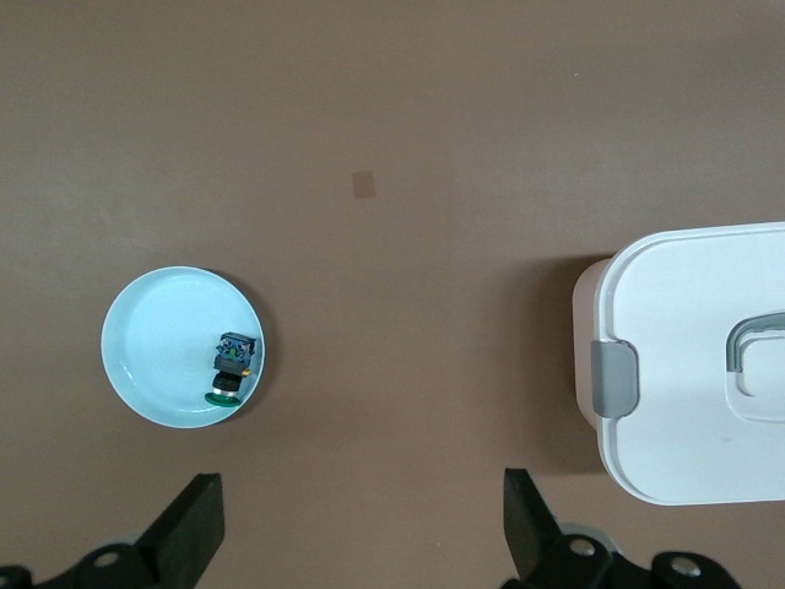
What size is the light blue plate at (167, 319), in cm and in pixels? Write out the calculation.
Real span ≈ 18.1 cm
Edges: (102, 347), (264, 347)
Span in pixels = 264 - 102 = 162 px
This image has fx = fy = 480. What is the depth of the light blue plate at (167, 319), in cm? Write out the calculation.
Depth = focal length × real span / span in pixels = 480 × 18.1 / 162 = 53.6 cm
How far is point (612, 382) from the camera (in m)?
0.393
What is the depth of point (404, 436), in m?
0.556
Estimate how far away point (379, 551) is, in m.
0.567
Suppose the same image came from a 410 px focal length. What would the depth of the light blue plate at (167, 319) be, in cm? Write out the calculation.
Depth = focal length × real span / span in pixels = 410 × 18.1 / 162 = 45.8 cm
